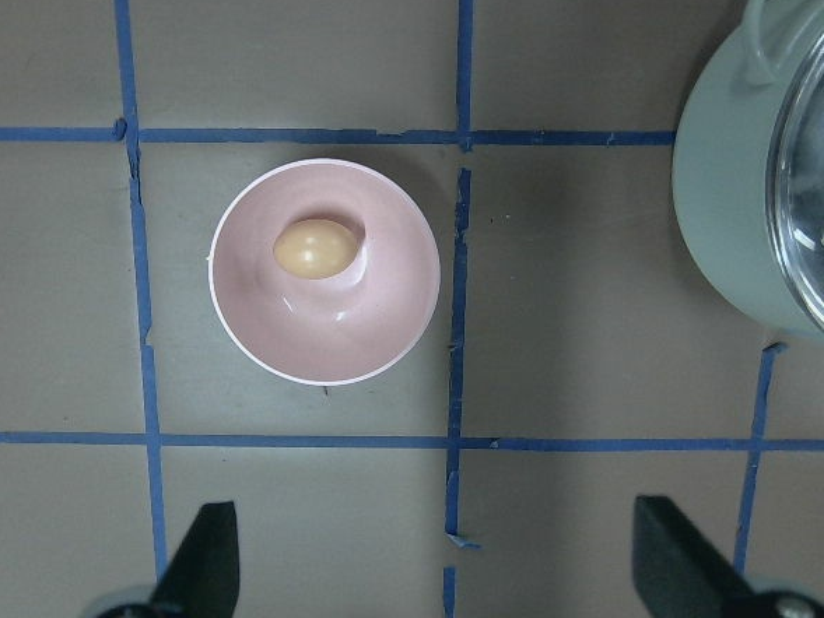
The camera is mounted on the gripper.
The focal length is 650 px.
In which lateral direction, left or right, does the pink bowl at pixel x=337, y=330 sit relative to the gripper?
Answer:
left
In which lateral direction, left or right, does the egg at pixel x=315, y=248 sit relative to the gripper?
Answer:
left
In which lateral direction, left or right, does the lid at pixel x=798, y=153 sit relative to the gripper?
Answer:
right
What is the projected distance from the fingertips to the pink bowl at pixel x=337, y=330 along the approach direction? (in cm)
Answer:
31.6 cm
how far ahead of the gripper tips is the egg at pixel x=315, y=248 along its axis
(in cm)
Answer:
29.3 cm
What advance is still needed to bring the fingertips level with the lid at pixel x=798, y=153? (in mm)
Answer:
201 mm
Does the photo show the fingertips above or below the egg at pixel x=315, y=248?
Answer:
below
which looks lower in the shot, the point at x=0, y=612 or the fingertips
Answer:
the point at x=0, y=612
